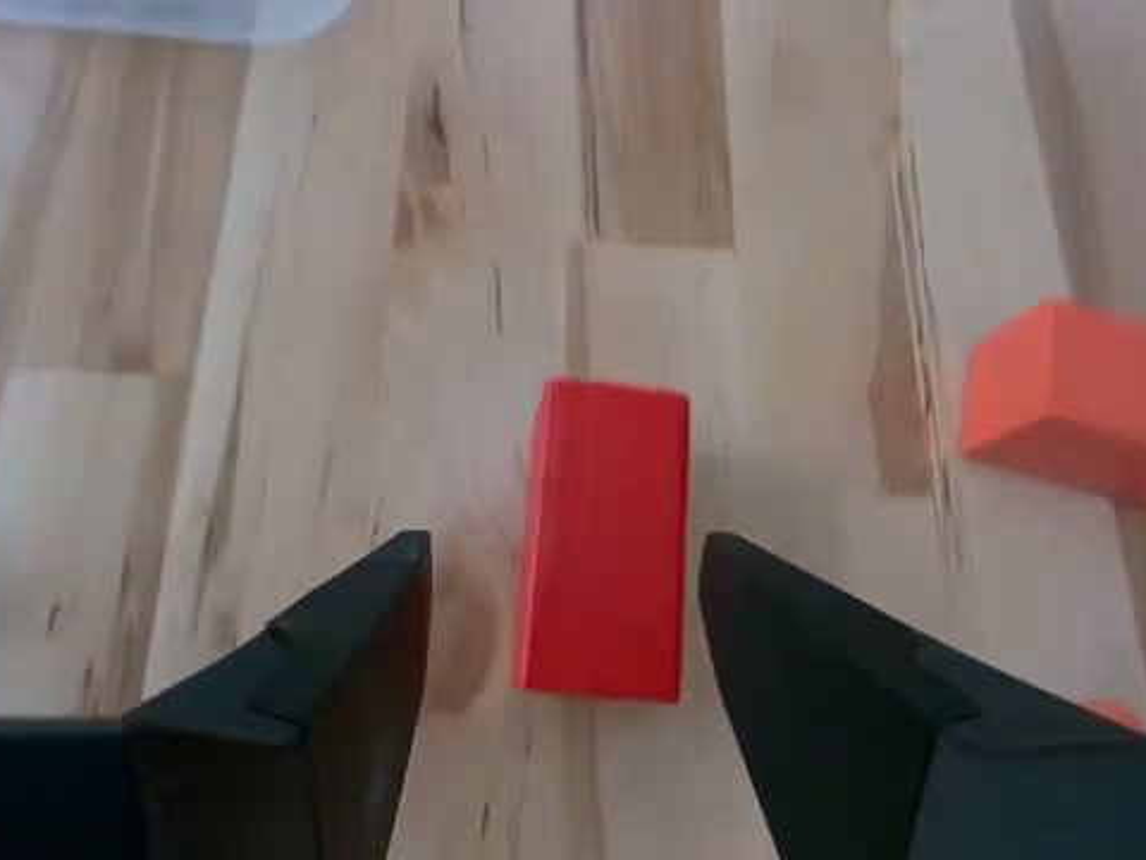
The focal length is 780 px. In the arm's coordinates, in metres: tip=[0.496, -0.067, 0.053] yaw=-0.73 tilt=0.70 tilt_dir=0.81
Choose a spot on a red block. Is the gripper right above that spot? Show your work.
Red block: at (602, 569)
Going straight down, the gripper lands at: (561, 603)
Error right in the picture ≈ 0.008 m
Error up in the picture ≈ 0.006 m
Picture right, in the arm's axes = (cos(yaw), sin(yaw)) = (cos(-0.73), sin(-0.73)) = (0.745, -0.667)
Picture up, in the arm's axes = (-sin(yaw), cos(yaw)) = (0.667, 0.745)
Move = error right × picture right + error up × picture up = 0.008 × (0.745, -0.667) + 0.006 × (0.667, 0.745) = (0.010, -0.001) m
Goal = tip + move = (0.496, -0.067) + (0.010, -0.001) = (0.506, -0.068) m
Length of the move = √(0.010² + (-0.001)²) = 0.010 m
Lined up (within 0.02 m)? 0.010 < 0.02, so yes
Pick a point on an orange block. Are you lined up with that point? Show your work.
Orange block: at (1125, 443)
Going straight down, the gripper lands at: (561, 603)
Error right in the picture ≈ 0.117 m
Error up in the picture ≈ 0.033 m
Picture right, in the arm's axes = (cos(yaw), sin(yaw)) = (cos(-0.73), sin(-0.73)) = (0.745, -0.667)
Picture up, in the arm's axes = (-sin(yaw), cos(yaw)) = (0.667, 0.745)
Move = error right × picture right + error up × picture up = 0.117 × (0.745, -0.667) + 0.033 × (0.667, 0.745) = (0.109, -0.053) m
Goal = tip + move = (0.496, -0.067) + (0.109, -0.053) = (0.605, -0.120) m
Length of the move = √(0.109² + (-0.053)²) = 0.121 m
Lined up (within 0.02 m)? 0.121 ≥ 0.02, so no
